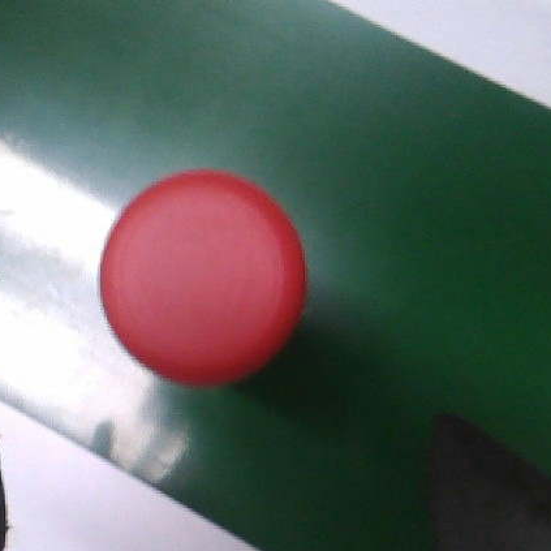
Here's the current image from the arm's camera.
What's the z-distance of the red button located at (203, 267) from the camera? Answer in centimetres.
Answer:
9.8 cm
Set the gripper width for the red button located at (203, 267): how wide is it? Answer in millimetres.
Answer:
33 mm
